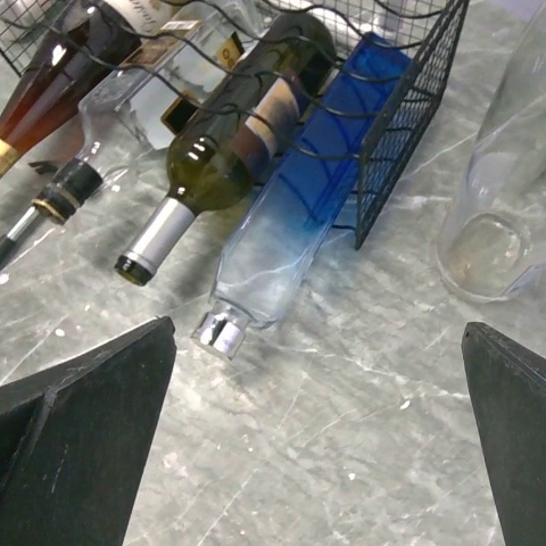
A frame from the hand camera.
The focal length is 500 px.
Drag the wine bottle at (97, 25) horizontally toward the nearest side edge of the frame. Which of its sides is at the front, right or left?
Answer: left
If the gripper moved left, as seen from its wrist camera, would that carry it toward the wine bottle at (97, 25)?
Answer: yes
